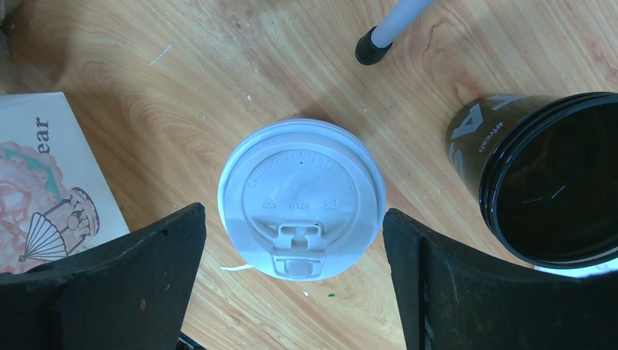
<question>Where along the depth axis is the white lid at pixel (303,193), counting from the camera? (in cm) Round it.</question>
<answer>Roughly 16 cm from the viewpoint.</answer>
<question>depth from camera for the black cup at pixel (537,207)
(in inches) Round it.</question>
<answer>About 8 in from the camera.</answer>
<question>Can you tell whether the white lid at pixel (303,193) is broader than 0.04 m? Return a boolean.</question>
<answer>True</answer>
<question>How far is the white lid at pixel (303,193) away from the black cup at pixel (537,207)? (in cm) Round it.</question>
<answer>About 15 cm, straight-line.</answer>
